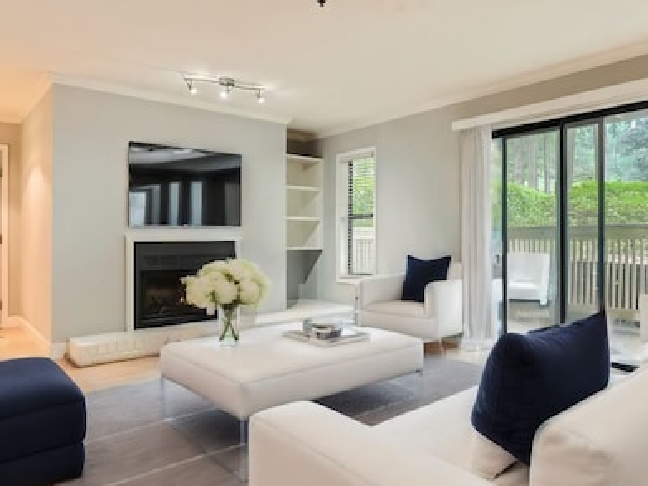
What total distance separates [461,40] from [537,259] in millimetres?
2020

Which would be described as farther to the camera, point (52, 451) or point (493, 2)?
point (493, 2)

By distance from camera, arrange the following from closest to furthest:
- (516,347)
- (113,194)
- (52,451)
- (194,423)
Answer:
(516,347)
(52,451)
(194,423)
(113,194)

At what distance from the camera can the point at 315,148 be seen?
6847mm

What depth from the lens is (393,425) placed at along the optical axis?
1.70m

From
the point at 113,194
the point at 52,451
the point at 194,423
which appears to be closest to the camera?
the point at 52,451

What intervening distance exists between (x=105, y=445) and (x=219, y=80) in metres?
3.08

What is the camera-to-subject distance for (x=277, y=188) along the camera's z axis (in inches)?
229

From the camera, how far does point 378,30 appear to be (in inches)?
132

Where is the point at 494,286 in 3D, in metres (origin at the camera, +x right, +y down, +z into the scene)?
(1.61, 0.40, 4.59)

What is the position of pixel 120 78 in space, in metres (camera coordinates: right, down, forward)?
(-1.76, -1.43, 4.49)

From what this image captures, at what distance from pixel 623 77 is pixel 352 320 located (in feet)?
11.0

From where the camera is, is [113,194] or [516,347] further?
[113,194]

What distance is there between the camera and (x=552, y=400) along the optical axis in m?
1.09

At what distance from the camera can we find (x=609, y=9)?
9.63ft

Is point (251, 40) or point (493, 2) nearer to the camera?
point (493, 2)

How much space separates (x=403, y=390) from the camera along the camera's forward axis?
334cm

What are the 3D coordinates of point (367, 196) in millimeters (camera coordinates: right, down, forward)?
(551, -580, 6183)

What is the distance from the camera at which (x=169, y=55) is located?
391 cm

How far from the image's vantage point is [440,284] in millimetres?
4331

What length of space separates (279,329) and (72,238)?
2.27 m

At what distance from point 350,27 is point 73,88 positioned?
8.62 feet

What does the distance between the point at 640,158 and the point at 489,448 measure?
3.35 m
